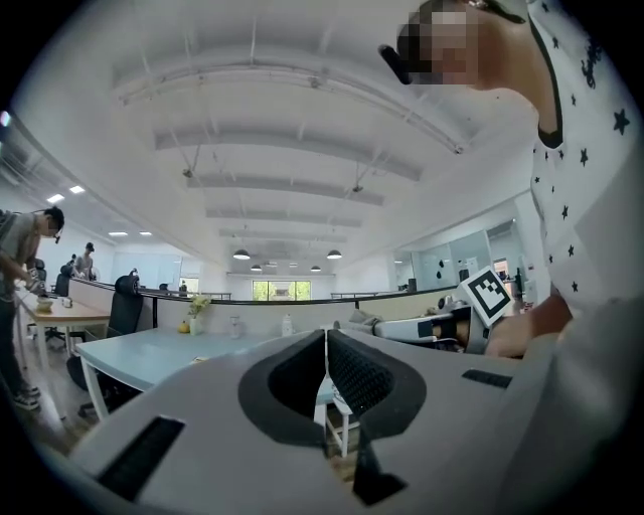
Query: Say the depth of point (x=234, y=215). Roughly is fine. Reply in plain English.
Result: Looks like 4.5 m.
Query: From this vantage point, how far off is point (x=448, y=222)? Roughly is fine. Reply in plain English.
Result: That's 2.6 m.
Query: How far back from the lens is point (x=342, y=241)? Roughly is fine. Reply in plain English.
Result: Roughly 6.8 m.
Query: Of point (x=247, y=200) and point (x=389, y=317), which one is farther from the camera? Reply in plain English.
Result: Point (x=247, y=200) is more distant.
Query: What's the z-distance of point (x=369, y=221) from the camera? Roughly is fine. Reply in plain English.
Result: Estimated at 5.3 m.
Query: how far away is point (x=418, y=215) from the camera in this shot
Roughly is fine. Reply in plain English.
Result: 3.4 m or so.
